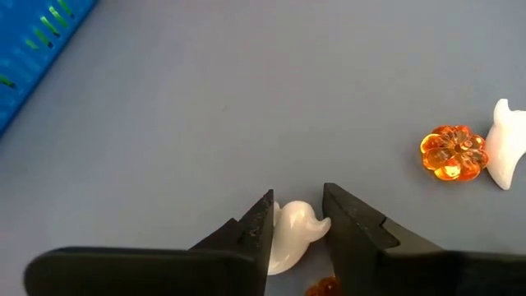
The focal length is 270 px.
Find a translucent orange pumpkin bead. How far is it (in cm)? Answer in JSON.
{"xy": [448, 154], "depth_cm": 10.5}
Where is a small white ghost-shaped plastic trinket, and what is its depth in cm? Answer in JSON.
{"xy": [289, 234], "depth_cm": 9.8}
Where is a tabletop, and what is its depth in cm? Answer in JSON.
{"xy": [246, 107], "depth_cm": 12.8}
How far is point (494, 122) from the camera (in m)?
0.109
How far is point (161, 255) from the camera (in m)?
0.036
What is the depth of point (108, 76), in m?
0.139
